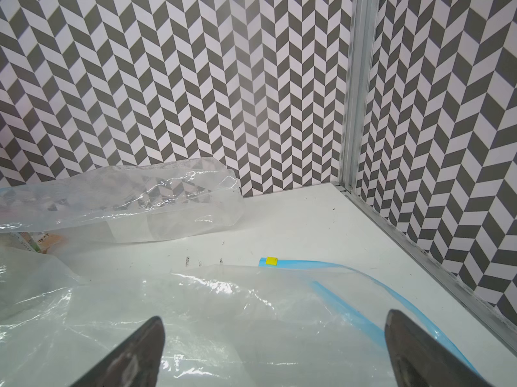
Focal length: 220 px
sensor-to-yellow slider at (271, 260) distance	298 mm
the yellow slider at (271, 260) horizontal side vs hand	right
